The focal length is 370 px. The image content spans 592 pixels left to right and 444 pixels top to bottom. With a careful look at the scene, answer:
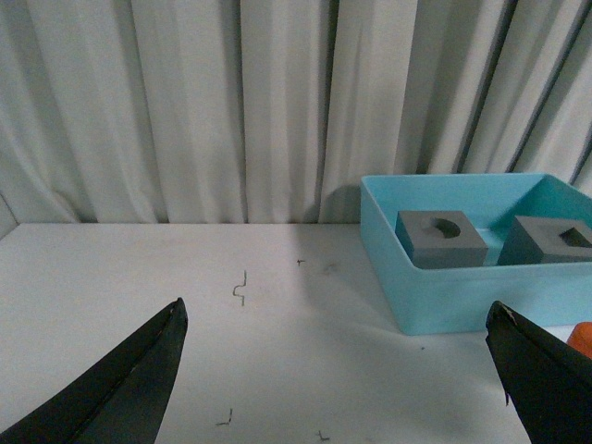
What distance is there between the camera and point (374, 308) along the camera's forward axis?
46.9cm

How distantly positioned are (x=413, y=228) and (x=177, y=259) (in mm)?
336

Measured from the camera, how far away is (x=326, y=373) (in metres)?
0.387

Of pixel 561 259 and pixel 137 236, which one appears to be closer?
pixel 561 259

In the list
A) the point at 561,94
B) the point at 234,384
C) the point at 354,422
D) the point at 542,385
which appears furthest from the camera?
the point at 561,94

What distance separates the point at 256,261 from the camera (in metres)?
0.548

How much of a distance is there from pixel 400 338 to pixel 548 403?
0.367 m

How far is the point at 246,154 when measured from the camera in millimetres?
556

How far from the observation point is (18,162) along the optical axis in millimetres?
553

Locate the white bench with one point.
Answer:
[184, 287]

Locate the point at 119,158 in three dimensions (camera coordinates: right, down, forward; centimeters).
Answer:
(-26.3, -10.3, 54.9)

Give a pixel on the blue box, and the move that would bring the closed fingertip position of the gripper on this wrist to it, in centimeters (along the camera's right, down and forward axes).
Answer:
(435, 304), offset (14.3, 6.3, 29.9)

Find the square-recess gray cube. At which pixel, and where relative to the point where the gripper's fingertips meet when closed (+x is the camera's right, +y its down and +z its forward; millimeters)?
(531, 245), offset (287, 2, 358)

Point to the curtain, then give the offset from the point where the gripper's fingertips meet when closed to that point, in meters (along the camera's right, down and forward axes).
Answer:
(184, 101), offset (-0.162, -0.195, 0.404)

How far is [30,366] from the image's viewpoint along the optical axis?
388mm

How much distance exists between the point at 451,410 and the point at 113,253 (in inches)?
19.34

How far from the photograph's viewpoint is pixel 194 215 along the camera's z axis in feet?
2.034

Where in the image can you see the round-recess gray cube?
(445, 255)

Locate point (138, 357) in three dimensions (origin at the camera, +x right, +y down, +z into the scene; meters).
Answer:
(-0.033, 0.027, 0.076)

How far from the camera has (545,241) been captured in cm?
45.1

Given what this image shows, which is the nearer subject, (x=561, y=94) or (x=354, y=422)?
(x=354, y=422)

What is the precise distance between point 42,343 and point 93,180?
0.261 metres
